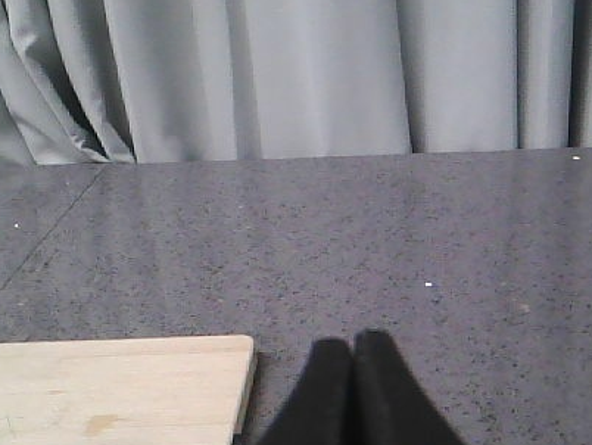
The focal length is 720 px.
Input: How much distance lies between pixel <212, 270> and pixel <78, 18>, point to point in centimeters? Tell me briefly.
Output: It's about 29.7 cm.
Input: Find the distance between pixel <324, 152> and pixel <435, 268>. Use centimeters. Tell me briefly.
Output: Just about 24.6 cm.
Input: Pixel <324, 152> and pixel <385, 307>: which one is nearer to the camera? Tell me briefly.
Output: Pixel <385, 307> is nearer.
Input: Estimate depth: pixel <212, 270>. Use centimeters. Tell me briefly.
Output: Around 57.7 cm.
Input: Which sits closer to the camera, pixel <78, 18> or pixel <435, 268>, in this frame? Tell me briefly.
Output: That would be pixel <435, 268>.
